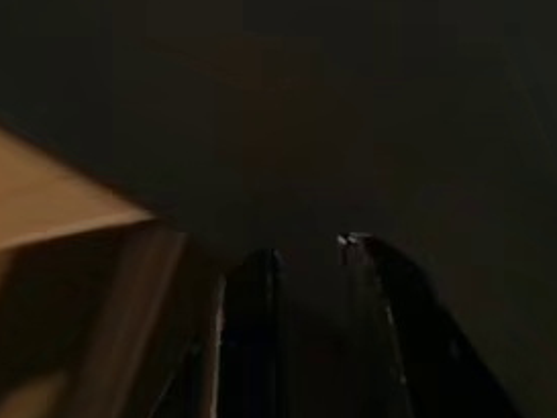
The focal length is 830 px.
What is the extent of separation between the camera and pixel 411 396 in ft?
0.259

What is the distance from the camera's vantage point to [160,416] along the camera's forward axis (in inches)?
3.23

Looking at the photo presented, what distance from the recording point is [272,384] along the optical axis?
73mm

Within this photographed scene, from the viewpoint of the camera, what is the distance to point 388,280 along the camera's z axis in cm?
8.8
